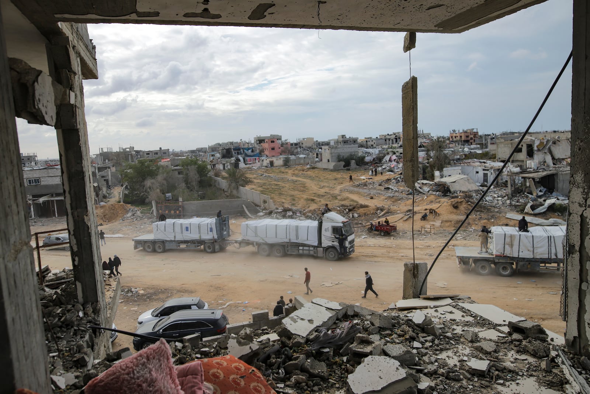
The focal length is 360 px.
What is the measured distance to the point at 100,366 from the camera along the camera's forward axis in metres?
4.34

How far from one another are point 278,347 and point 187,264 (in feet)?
43.8

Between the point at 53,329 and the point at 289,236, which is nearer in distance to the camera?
the point at 53,329

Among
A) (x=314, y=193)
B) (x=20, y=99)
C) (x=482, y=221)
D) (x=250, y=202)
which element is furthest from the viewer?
(x=314, y=193)

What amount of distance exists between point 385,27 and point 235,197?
2665 cm

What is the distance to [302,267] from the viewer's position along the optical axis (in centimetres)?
1606

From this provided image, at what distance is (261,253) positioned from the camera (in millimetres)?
17859

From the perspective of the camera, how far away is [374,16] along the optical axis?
4.88 meters

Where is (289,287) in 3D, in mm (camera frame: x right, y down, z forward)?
(-203, 3451, 13531)

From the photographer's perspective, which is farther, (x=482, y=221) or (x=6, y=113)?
(x=482, y=221)

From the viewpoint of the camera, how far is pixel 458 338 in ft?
17.3

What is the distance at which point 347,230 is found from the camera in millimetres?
16750

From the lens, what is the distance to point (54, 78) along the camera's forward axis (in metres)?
5.31

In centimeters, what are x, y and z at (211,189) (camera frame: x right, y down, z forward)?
(-791, -74, 3384)

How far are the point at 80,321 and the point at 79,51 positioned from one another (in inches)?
179

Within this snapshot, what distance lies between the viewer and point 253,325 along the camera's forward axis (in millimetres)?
6379

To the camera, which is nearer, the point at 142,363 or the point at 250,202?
the point at 142,363

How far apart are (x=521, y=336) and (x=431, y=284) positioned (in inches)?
328

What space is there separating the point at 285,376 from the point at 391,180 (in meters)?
35.5

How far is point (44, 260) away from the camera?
16.7 m

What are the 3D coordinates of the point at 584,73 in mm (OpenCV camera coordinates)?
(3260, -1386, 4004)

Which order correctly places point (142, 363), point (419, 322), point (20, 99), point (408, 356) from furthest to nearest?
point (419, 322)
point (408, 356)
point (20, 99)
point (142, 363)

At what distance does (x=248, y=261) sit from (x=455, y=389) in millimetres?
13658
